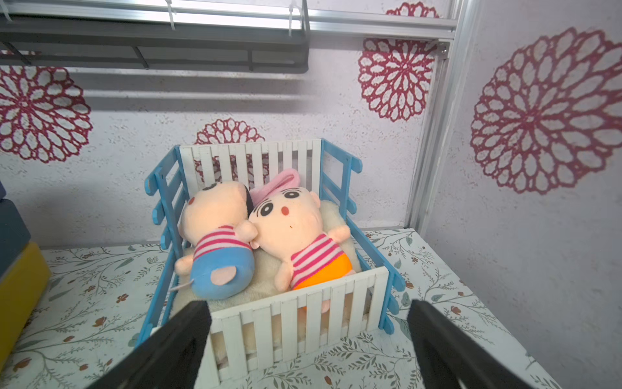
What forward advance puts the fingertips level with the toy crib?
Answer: Approx. 0.143 m.
